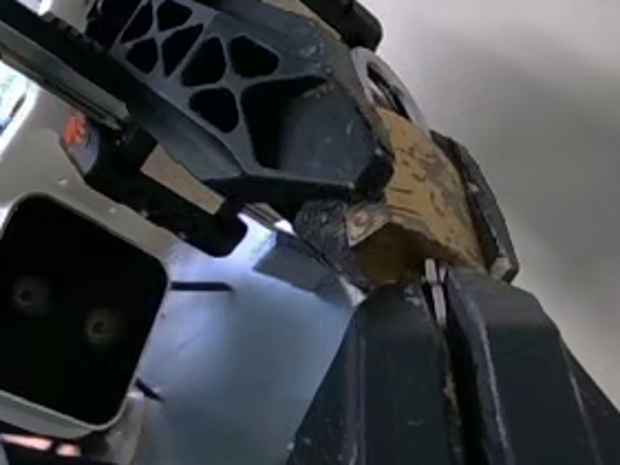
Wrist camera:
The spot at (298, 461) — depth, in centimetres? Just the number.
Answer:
6.7
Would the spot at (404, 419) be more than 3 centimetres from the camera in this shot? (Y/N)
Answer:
Y
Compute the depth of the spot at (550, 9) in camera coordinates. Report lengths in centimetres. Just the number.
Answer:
28.6
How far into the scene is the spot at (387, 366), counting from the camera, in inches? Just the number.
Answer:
2.8
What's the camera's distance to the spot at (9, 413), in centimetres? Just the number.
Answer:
19.0
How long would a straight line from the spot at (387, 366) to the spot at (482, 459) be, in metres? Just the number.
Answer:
0.011
